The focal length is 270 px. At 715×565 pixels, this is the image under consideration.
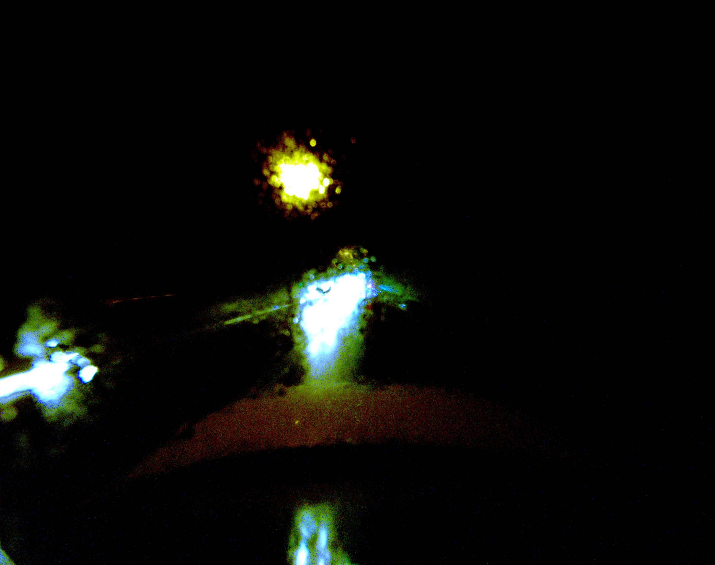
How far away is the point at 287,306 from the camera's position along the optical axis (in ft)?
57.5

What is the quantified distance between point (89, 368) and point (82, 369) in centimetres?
8

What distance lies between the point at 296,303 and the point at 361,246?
10355 millimetres

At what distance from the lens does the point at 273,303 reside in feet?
62.0

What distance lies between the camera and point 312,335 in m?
7.65

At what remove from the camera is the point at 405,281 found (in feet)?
80.6

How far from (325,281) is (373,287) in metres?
18.6

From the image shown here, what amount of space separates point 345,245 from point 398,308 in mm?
10728

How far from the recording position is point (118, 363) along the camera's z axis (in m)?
2.80

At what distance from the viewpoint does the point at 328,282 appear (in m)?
21.7

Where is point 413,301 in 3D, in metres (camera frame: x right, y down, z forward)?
(3.49, 1.38, 18.23)

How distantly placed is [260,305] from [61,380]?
1485cm

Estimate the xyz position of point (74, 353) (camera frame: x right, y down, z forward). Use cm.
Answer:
(-280, 70, 261)

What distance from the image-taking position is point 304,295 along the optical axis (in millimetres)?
21321

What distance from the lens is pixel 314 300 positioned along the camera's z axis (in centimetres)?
2138

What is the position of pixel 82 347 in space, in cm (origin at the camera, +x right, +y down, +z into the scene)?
(-279, 66, 267)

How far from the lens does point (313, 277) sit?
21.6 meters
